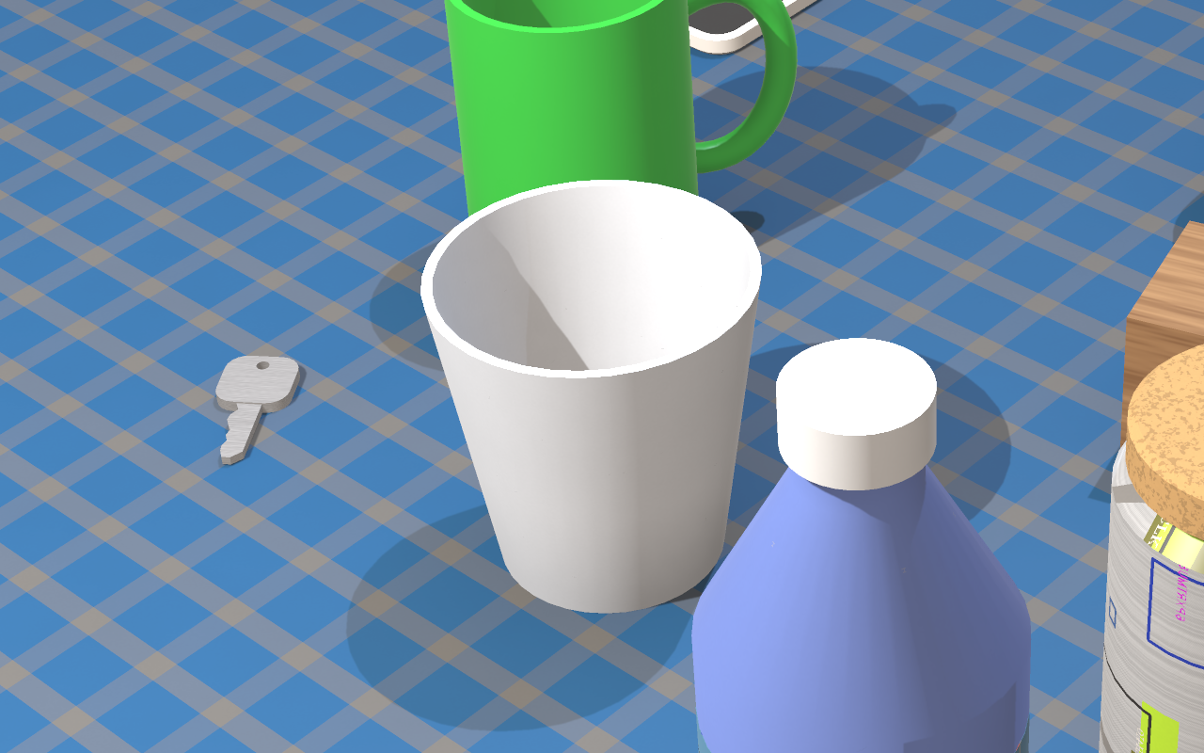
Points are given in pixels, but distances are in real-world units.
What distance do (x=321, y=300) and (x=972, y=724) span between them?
0.409m

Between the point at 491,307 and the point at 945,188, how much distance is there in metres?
0.209

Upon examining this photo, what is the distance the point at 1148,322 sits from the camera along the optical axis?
81.6cm

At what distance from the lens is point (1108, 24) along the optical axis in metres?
1.041

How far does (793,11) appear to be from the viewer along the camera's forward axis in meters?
1.056

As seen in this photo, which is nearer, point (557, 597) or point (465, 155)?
point (557, 597)

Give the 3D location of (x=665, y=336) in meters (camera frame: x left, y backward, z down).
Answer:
(-0.018, -0.832, -0.011)

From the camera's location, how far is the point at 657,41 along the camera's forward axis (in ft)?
2.879

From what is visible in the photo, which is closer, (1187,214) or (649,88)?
(649,88)

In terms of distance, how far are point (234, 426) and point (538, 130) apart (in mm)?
126

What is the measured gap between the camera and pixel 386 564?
835 millimetres

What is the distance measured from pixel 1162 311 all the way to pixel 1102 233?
0.403 ft

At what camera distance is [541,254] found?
0.823 metres

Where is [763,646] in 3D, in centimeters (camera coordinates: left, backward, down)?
(-3.1, -57.3, 5.2)

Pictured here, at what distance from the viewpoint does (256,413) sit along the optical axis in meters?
0.889

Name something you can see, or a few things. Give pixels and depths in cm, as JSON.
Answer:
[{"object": "bottle", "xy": [861, 584], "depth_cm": 56.3}, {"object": "mug", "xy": [596, 93], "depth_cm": 87.5}]

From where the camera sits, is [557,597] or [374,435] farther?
[374,435]

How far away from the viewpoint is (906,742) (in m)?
0.568
